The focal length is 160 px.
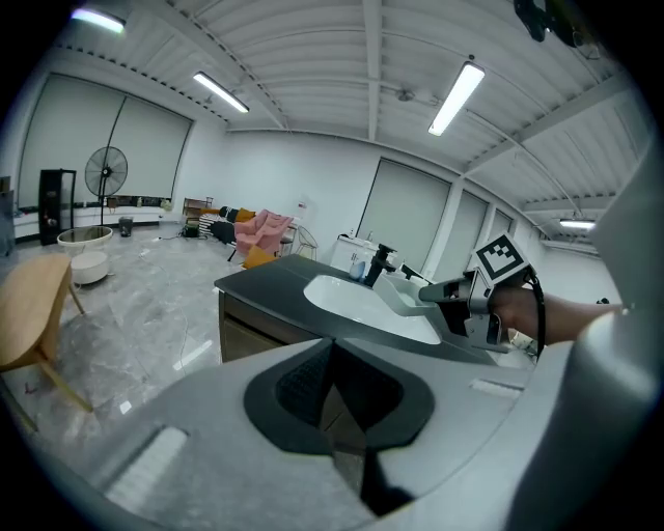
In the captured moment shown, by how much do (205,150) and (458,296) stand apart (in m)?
5.194

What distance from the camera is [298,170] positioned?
3.033 metres

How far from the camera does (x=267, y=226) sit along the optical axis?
2436mm

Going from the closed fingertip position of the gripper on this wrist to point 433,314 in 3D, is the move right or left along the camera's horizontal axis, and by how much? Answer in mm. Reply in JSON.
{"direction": "right", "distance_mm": 399}

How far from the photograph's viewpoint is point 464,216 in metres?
2.697

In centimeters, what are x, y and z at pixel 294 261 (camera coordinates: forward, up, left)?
(66.3, 1.1, 16.3)

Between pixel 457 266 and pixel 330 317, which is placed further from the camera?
pixel 457 266

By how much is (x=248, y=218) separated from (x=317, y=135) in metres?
2.423

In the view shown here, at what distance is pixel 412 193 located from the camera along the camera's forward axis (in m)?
2.860

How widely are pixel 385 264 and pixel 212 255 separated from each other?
8.499 ft

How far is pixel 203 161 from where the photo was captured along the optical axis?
9.480ft

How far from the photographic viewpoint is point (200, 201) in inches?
127.28

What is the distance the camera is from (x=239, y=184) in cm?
327.4

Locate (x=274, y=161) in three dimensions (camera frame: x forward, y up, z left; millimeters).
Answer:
(3065, 2355, 1307)

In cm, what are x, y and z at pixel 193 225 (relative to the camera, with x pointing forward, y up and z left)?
(267.8, 84.4, 298.9)

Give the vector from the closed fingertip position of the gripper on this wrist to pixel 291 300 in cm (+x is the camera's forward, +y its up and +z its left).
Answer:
(26.0, -3.4, 10.8)

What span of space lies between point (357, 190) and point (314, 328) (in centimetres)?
316.1

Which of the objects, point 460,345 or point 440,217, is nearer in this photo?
point 460,345

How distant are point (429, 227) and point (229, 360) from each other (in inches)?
142.37

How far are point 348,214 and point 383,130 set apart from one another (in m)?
1.796

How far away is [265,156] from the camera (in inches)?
120.89

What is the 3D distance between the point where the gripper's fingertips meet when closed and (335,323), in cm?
24.1

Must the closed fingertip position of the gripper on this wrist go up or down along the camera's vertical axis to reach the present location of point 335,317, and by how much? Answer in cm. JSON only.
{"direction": "down", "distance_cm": 7.3}

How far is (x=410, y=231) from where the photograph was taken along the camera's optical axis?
3001mm

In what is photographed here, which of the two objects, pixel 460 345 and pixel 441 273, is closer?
pixel 460 345
